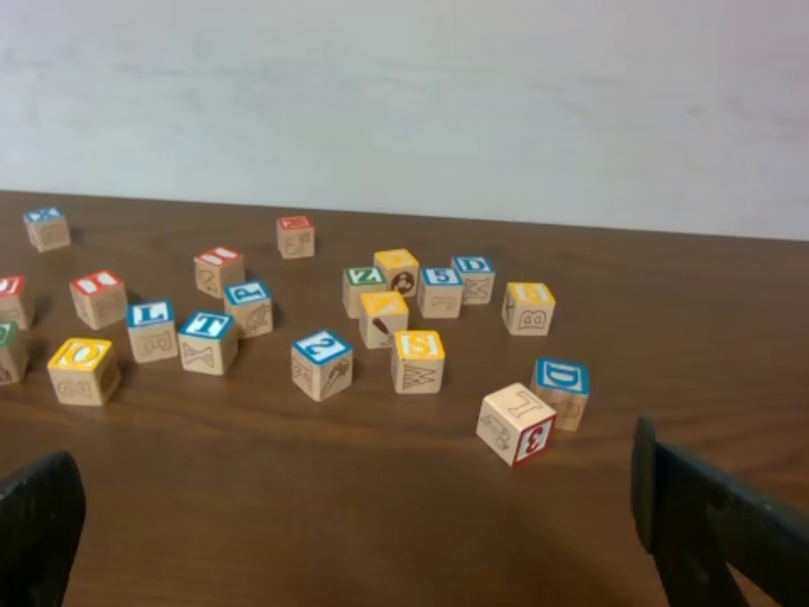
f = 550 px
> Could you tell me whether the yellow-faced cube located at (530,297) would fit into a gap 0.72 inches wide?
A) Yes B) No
B) No
